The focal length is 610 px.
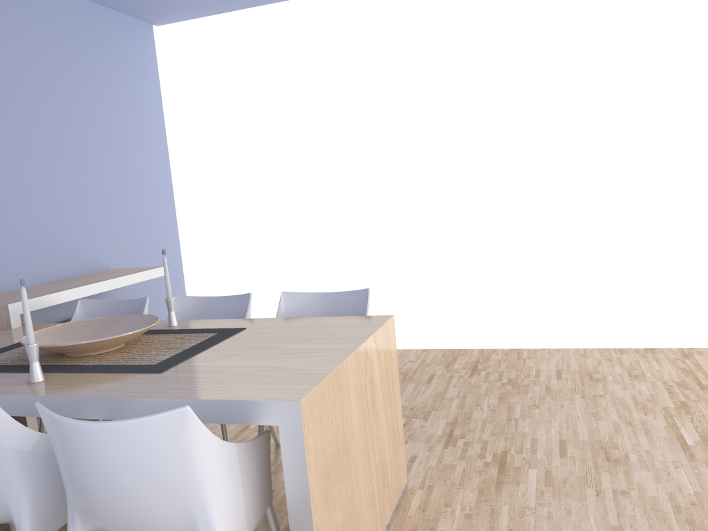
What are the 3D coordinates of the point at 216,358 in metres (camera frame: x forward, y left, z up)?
(2.07, 0.46, -0.31)

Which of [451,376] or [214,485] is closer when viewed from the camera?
[214,485]

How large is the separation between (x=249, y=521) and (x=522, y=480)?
1338 mm

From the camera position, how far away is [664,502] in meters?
2.26

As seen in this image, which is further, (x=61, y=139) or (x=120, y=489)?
(x=61, y=139)

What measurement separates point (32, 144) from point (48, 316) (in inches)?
41.5

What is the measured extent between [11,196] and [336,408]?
2.74 metres

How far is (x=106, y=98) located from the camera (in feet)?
14.3

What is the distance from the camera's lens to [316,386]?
5.49ft

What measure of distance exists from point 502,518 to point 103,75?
388 cm

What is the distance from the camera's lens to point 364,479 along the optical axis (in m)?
2.03

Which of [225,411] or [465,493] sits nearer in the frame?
[225,411]

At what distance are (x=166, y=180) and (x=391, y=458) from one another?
11.3 feet

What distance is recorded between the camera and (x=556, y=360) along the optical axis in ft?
13.3

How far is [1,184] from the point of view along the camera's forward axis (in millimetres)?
3497

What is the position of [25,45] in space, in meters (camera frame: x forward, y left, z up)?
(3.71, 1.98, 1.33)

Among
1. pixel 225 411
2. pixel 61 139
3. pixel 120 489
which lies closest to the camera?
pixel 120 489

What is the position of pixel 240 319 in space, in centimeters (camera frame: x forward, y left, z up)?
(271, 50, -24)

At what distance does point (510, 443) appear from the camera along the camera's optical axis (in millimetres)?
2869

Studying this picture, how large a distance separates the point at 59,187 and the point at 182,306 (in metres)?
1.48

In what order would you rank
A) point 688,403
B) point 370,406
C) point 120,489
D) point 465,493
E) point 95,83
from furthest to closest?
point 95,83 → point 688,403 → point 465,493 → point 370,406 → point 120,489

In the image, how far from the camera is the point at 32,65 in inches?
148

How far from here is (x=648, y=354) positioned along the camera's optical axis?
4.02 metres
